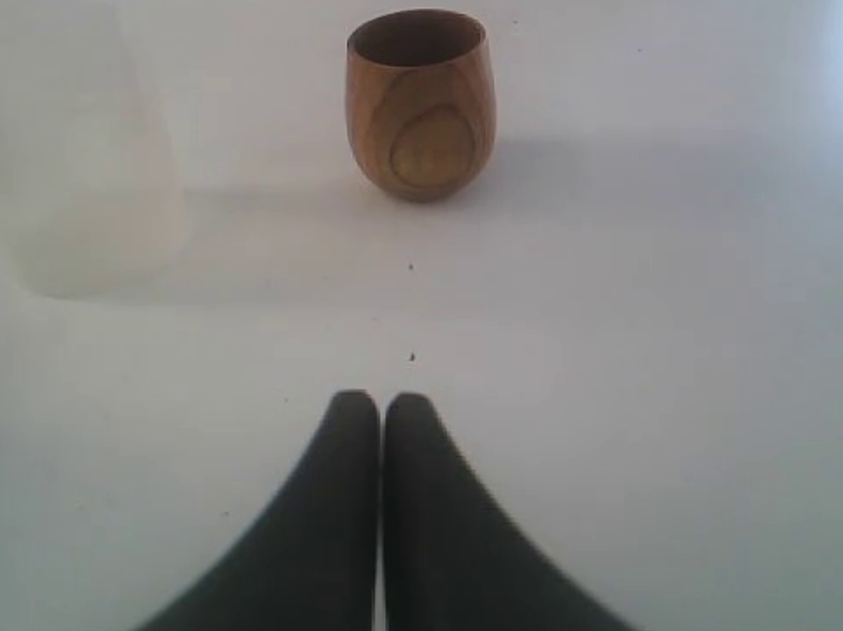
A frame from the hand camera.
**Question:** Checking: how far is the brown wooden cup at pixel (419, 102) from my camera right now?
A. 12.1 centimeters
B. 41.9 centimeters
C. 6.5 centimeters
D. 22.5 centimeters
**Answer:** B

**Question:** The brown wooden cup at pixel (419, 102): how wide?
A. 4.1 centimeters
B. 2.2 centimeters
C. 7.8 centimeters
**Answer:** C

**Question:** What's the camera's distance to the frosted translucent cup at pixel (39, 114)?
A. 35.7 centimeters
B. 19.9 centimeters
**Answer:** A

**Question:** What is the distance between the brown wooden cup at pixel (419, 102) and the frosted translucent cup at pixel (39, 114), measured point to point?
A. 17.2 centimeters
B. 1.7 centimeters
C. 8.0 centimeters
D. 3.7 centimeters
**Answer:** A

